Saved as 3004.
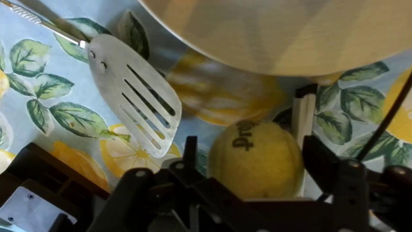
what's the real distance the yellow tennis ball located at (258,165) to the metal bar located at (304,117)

60 millimeters.

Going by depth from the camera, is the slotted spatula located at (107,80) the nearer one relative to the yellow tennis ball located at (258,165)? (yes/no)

No.

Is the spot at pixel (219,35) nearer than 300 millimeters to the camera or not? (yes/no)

Yes.

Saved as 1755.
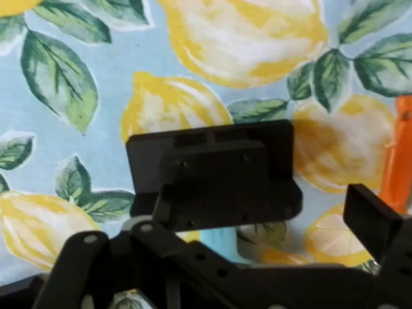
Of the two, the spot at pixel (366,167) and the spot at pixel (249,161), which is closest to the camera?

The spot at pixel (249,161).

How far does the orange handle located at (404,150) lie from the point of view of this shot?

199 millimeters.

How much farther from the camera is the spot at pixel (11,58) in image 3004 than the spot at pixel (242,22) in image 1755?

25 millimeters.

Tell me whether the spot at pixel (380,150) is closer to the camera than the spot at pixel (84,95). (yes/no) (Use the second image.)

No.

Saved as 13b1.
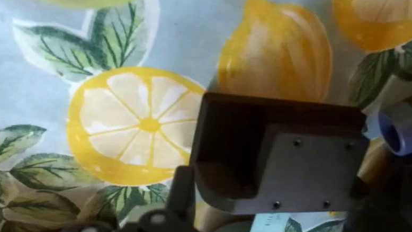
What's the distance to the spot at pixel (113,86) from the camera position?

190 millimeters.

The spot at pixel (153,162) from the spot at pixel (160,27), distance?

80 millimeters.

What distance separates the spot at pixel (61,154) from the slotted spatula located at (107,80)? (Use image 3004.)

110 millimeters.

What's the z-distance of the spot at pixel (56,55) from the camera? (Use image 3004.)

183 millimeters.

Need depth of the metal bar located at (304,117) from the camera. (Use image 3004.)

173 millimeters.

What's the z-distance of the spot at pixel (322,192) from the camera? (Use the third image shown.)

195 millimeters.

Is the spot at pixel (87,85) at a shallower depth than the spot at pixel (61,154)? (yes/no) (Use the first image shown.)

Yes.

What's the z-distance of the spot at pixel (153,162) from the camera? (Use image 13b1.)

222 millimeters.

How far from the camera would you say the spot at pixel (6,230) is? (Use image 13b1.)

225 millimeters.

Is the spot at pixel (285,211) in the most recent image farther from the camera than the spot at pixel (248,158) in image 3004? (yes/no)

Yes.

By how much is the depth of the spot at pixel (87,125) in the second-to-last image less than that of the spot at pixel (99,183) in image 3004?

66 millimeters.

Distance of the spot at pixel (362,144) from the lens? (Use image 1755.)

204 millimeters.

